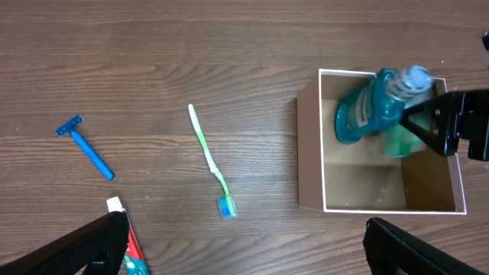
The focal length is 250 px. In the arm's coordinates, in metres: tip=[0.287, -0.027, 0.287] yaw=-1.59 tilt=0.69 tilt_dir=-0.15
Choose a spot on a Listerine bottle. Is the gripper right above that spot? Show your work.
Listerine bottle: pixel (370, 108)
Spot straight below the gripper: (224, 204)
Gap right in the picture ≈ 0.179 m
Gap up in the picture ≈ 0.121 m
Picture right, in the arm's axes = (cos(yaw), sin(yaw)) = (cos(-1.59), sin(-1.59)) = (-0.019, -1.000)
Picture up, in the arm's axes = (-sin(yaw), cos(yaw)) = (1.000, -0.019)
Move = gap right × picture right + gap up × picture up = 0.179 × (-0.019, -1.000) + 0.121 × (1.000, -0.019) = (0.118, -0.181) m
Goal = tip + move = (0.287, -0.027) + (0.118, -0.181) = (0.405, -0.208) m
Length of the move = √(0.118² + (-0.181)²) = 0.216 m
Lined up (within 0.02 m)? 0.216 ≥ 0.02, so no
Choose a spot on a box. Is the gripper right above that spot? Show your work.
Box: pixel (354, 182)
Spot straight below the gripper: (224, 204)
Gap right in the picture ≈ 0.211 m
Gap up in the picture ≈ 0.035 m
Picture right, in the arm's axes = (cos(yaw), sin(yaw)) = (cos(-1.59), sin(-1.59)) = (-0.019, -1.000)
Picture up, in the arm's axes = (-sin(yaw), cos(yaw)) = (1.000, -0.019)
Move = gap right × picture right + gap up × picture up = 0.211 × (-0.019, -1.000) + 0.035 × (1.000, -0.019) = (0.031, -0.212) m
Goal = tip + move = (0.287, -0.027) + (0.031, -0.212) = (0.318, -0.239) m
Length of the move = √(0.031² + (-0.212)²) = 0.214 m
Lined up (within 0.02 m)? 0.214 ≥ 0.02, so no
